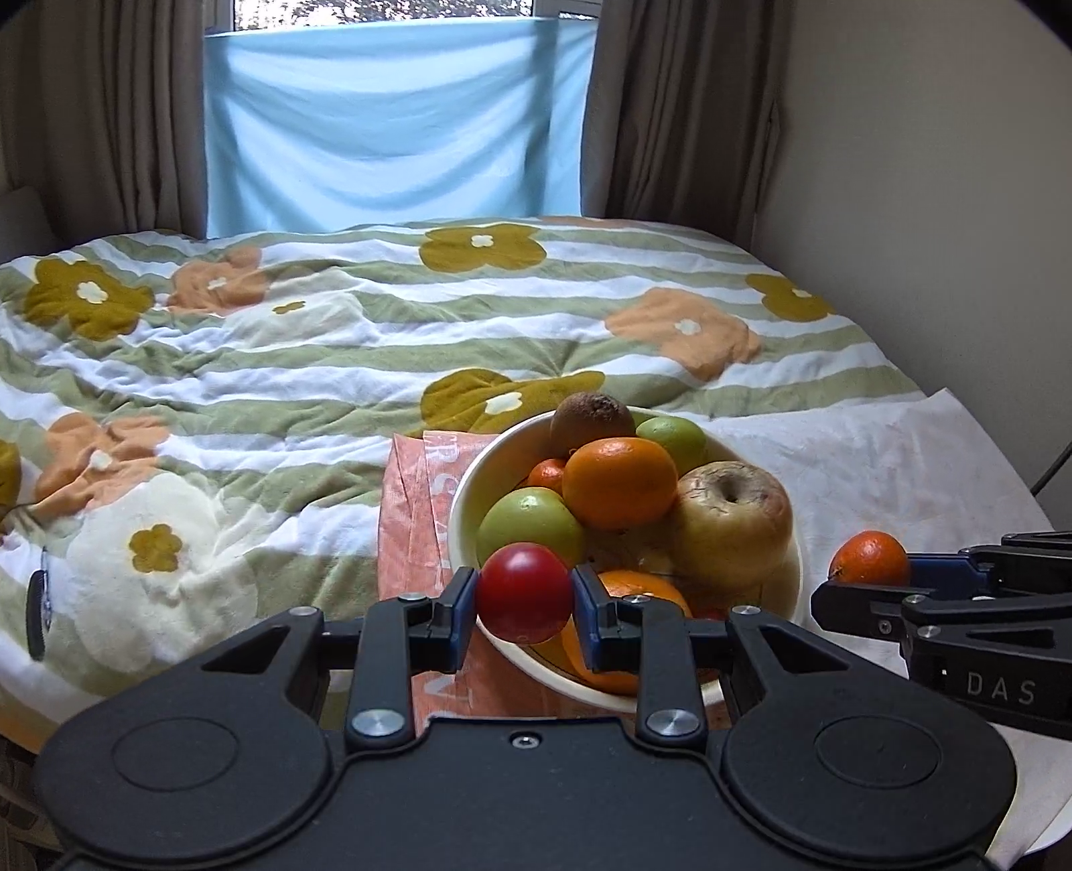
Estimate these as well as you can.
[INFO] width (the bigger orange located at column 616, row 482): 5.9 centimetres
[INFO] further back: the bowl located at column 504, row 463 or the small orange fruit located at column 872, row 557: the bowl
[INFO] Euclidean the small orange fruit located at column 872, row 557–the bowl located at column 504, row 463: 20.8 centimetres
